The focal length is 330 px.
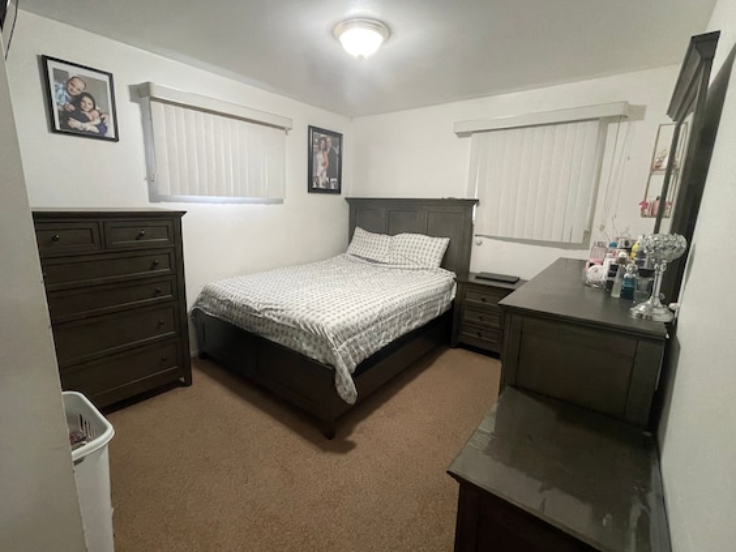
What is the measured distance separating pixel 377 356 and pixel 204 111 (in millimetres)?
2321

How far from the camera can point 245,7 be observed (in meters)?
1.69

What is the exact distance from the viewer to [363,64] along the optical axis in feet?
7.94

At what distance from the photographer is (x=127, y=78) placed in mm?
2190

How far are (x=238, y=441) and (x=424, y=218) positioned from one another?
2654 millimetres

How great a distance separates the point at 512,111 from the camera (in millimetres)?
3052

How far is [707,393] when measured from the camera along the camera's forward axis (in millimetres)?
726

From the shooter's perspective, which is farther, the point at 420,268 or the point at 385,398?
the point at 420,268

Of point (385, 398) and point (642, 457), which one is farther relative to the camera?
point (385, 398)

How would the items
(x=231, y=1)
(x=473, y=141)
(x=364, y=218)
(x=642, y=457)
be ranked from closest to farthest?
(x=642, y=457) < (x=231, y=1) < (x=473, y=141) < (x=364, y=218)

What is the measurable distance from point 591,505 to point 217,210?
2922 millimetres

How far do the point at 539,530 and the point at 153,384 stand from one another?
2.29 m

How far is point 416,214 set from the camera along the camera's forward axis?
3.61 meters

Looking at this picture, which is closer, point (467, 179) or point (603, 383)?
point (603, 383)

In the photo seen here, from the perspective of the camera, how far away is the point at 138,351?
2.10 metres

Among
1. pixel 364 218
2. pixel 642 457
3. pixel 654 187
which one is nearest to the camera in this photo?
pixel 642 457

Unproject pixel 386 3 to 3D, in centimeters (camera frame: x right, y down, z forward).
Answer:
(9, -137, 165)

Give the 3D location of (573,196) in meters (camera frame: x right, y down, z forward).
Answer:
(1.71, -0.67, 2.86)

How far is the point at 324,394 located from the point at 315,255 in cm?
219

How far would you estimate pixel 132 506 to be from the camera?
1.46 m

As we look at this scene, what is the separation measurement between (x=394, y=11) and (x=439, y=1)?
227 millimetres

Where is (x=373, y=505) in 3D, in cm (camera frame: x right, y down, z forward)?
(2, 104, 154)

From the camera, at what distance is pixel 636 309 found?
1.25 m
